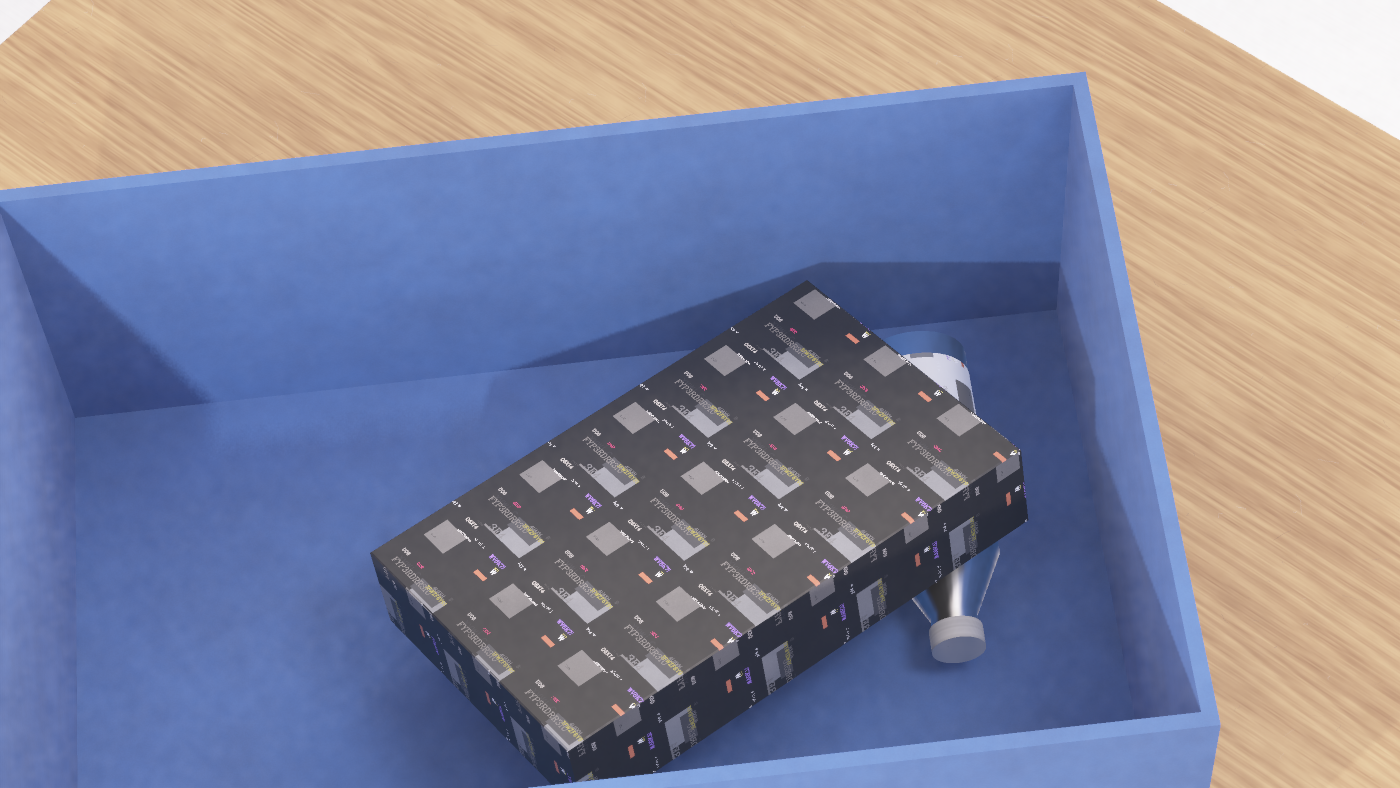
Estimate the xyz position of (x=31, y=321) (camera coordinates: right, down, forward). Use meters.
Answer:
(-0.373, -0.040, 1.946)

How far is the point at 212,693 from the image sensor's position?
6.418 feet

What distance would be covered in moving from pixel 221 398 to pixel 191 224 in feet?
0.57

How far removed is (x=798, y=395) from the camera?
192.3 centimetres

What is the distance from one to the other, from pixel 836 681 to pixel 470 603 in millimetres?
225

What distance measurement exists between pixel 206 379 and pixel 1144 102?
1.966 ft

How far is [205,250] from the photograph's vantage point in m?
1.93

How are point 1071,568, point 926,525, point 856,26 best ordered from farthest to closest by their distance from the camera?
point 856,26, point 1071,568, point 926,525

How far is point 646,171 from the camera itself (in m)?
1.91

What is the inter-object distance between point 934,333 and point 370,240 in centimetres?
32.6

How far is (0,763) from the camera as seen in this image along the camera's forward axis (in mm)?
1716

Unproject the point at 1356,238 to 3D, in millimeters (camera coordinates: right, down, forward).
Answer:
(394, -93, 2093)

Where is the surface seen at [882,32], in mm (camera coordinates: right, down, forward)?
(115, -227, 2193)

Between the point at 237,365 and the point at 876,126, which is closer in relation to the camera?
the point at 876,126

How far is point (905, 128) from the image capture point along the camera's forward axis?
75.04 inches

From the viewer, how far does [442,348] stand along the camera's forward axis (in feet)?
6.69

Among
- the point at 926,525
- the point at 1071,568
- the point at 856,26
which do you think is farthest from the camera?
the point at 856,26

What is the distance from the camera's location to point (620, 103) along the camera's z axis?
2.17 m

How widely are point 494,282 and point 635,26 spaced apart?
285mm

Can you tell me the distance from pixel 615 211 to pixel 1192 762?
466 mm

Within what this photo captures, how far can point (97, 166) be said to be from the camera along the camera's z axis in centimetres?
216.4

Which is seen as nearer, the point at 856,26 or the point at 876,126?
the point at 876,126
